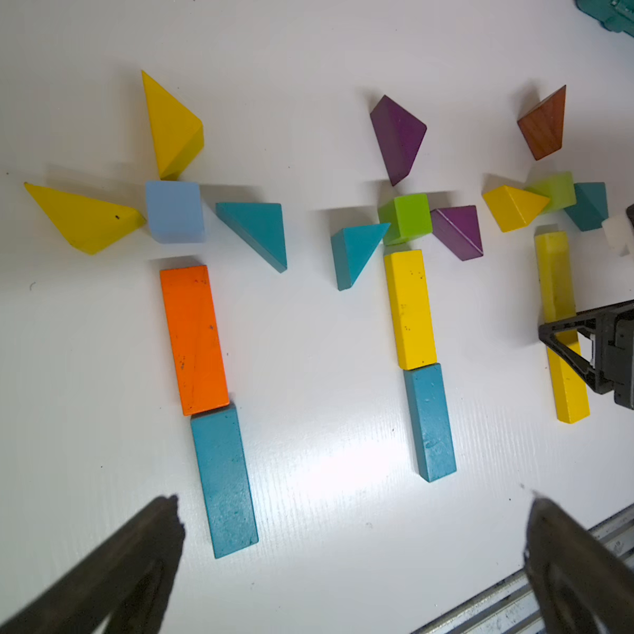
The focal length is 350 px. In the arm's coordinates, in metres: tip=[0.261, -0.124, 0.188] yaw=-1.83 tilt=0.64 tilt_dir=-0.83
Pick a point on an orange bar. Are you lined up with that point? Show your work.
Orange bar: at (183, 282)
Where the gripper would land if lowered straight down: (263, 403)
Offset right in the picture: about -0.054 m
Offset up in the picture: about 0.079 m
Picture right, in the arm's axes = (cos(yaw), sin(yaw)) = (cos(-1.83), sin(-1.83)) = (-0.256, -0.967)
Picture up, in the arm's axes = (-sin(yaw), cos(yaw)) = (0.967, -0.256)
Move = offset right * picture right + offset up * picture up = -0.054 * (-0.256, -0.967) + 0.079 * (0.967, -0.256) = (0.090, 0.032) m
Goal = tip + move = (0.261, -0.124) + (0.090, 0.032) = (0.351, -0.092) m
Length of the move = sqrt(0.090^2 + 0.032^2) = 0.096 m
Lined up (within 0.02 m)? 0.096 >= 0.02, so no
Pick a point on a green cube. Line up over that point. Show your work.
Green cube: at (405, 212)
Where the gripper would land if lowered straight down: (263, 403)
Offset right in the picture: about 0.100 m
Offset up in the picture: about 0.134 m
Picture right, in the arm's axes = (cos(yaw), sin(yaw)) = (cos(-1.83), sin(-1.83)) = (-0.256, -0.967)
Picture up, in the arm's axes = (-sin(yaw), cos(yaw)) = (0.967, -0.256)
Move = offset right * picture right + offset up * picture up = 0.100 * (-0.256, -0.967) + 0.134 * (0.967, -0.256) = (0.104, -0.131) m
Goal = tip + move = (0.261, -0.124) + (0.104, -0.131) = (0.365, -0.255) m
Length of the move = sqrt(0.104^2 + (-0.131)^2) = 0.167 m
Lined up already (within 0.02 m)? 0.167 >= 0.02, so no
